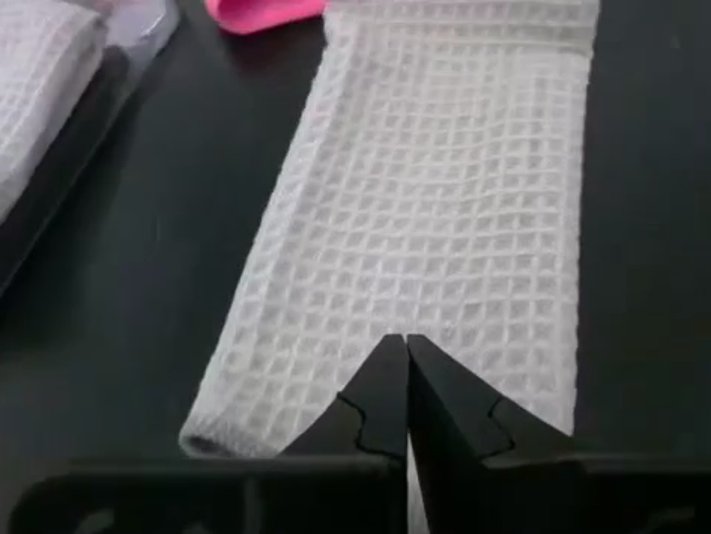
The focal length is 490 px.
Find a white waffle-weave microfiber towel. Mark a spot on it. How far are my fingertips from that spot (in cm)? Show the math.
Where the fingertips would meet: pixel (407, 360), depth ≈ 11.0 cm
White waffle-weave microfiber towel: pixel (415, 241), depth ≈ 16.8 cm
Forward = object depth - fingertip depth = 16.8 - 11.0 = 5.8 cm
Right of the fingertips ≈ 0.8 cm
Down from the fingertips ≈ -3.1 cm
Straight-line distance = √(forward² + right² + down²) = √(5.8² + 0.8² + (-3.1)²) = 6.6 cm
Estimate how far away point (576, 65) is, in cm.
20.0
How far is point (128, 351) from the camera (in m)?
0.170
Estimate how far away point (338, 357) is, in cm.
15.1
